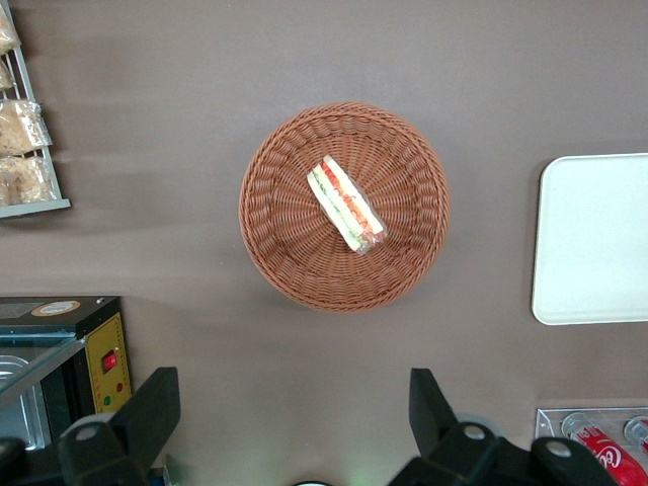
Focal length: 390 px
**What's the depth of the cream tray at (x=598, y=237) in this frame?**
~60.4 centimeters.

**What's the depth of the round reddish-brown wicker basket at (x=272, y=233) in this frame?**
~59.4 centimeters.

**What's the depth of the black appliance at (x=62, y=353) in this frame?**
~48.7 centimeters.

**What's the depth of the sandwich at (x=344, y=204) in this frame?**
~50.7 centimeters.

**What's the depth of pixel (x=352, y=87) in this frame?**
~56.3 centimeters.

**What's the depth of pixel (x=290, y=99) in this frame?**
~56.7 centimeters.

